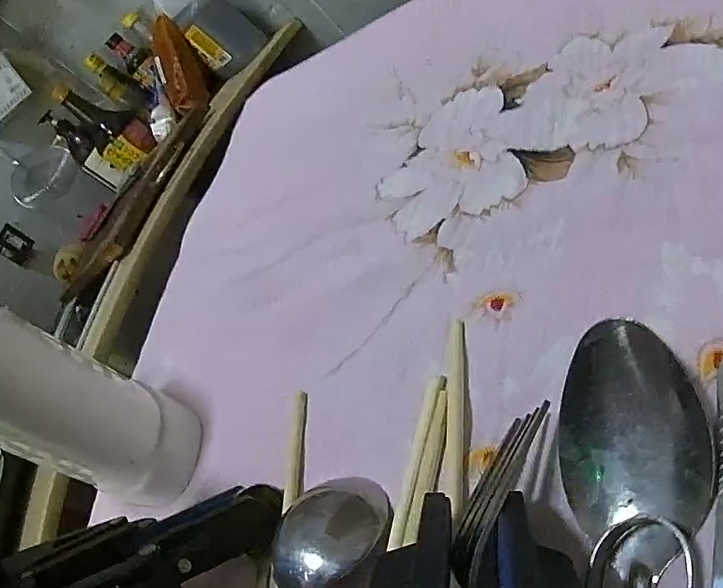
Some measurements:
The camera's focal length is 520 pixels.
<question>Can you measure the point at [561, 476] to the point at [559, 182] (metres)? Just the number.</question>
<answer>0.104</answer>
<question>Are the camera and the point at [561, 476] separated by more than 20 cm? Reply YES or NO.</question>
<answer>NO</answer>
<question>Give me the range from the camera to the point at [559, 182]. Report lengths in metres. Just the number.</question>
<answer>0.165</answer>
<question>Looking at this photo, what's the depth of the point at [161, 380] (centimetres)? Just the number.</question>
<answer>32.3</answer>
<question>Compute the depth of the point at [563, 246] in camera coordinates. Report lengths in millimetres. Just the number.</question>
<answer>147</answer>
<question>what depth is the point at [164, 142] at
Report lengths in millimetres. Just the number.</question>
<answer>728</answer>
